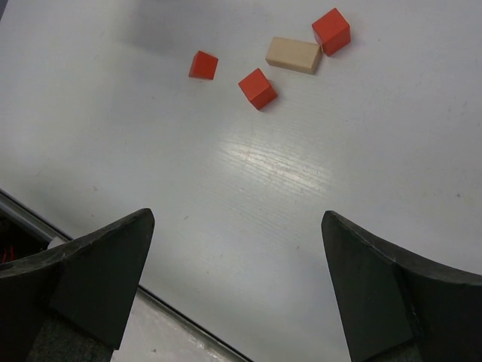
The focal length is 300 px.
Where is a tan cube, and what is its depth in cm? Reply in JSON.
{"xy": [290, 54], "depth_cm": 33.6}
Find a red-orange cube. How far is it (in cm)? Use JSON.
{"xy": [330, 28], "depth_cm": 30.5}
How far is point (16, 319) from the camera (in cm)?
6.3
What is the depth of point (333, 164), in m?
0.318
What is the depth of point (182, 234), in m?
0.373
